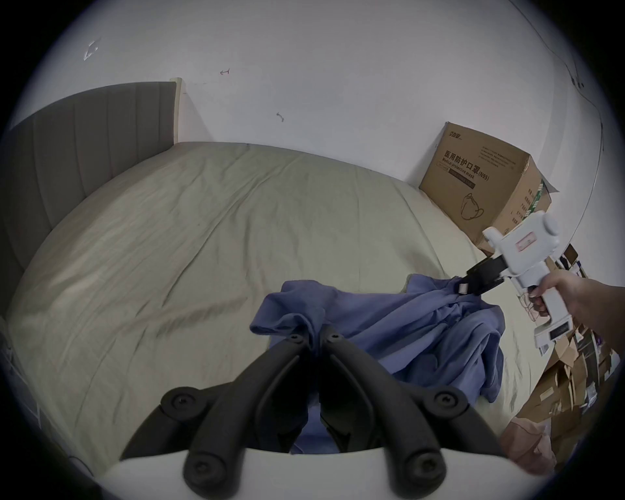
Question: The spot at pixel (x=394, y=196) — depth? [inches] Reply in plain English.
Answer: Maybe 26.7 inches.

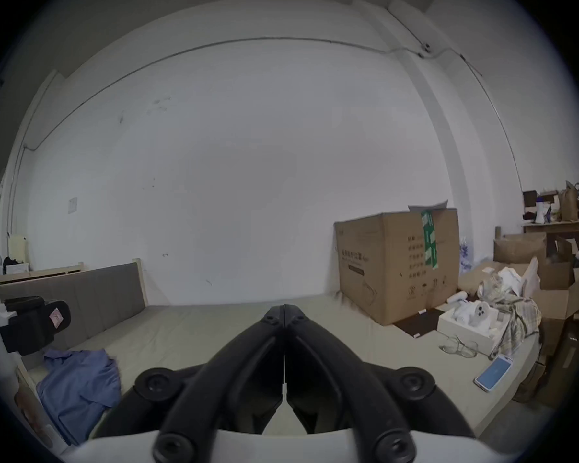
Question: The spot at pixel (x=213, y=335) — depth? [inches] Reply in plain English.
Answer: Maybe 28.6 inches.

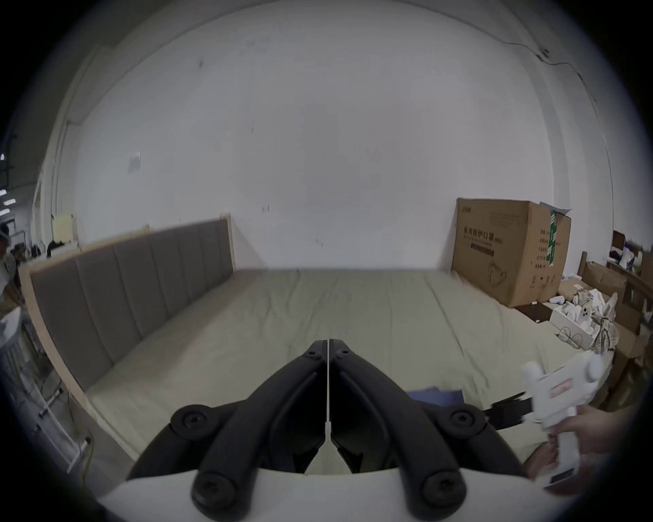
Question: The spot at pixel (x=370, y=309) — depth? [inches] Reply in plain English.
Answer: Maybe 28.4 inches.

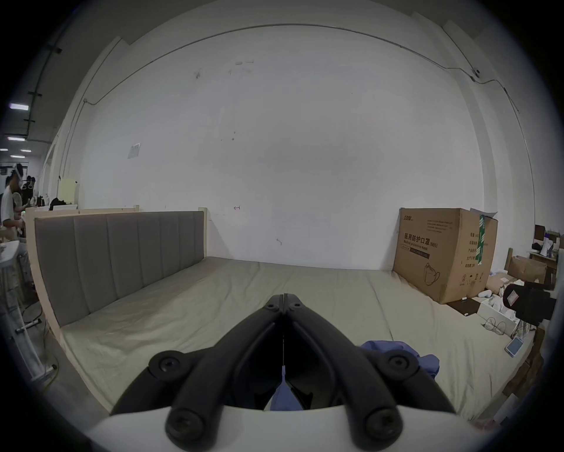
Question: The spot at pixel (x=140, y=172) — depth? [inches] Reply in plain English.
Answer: Maybe 50.0 inches.

